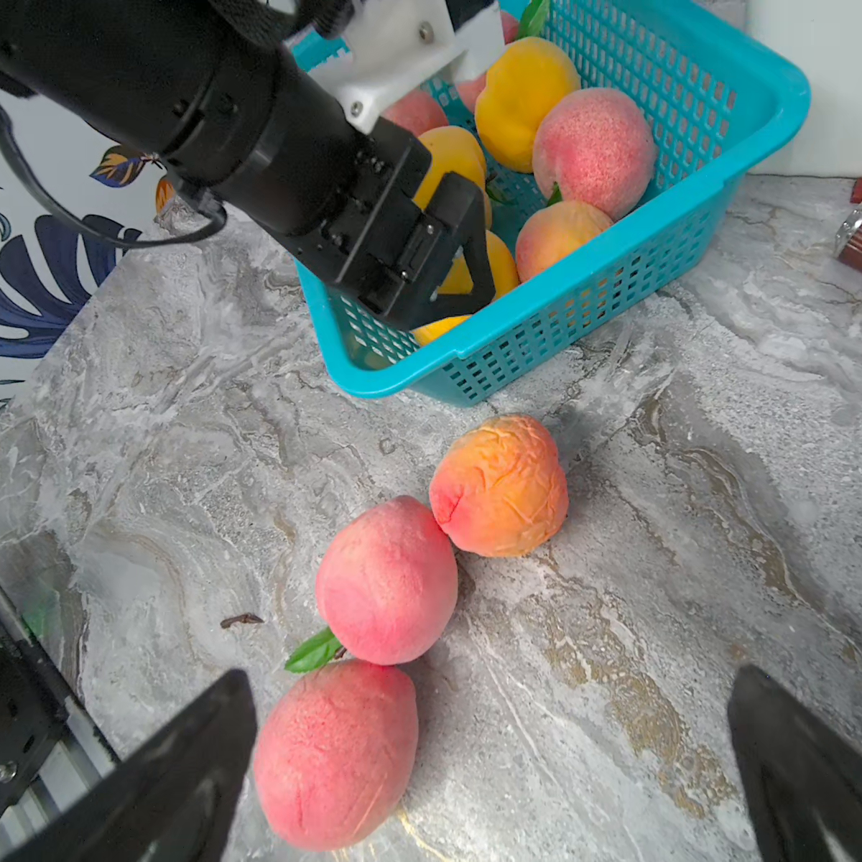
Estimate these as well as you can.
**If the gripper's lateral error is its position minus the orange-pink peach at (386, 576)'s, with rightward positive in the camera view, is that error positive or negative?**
Positive.

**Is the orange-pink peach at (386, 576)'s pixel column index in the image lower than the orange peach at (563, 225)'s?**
Yes.

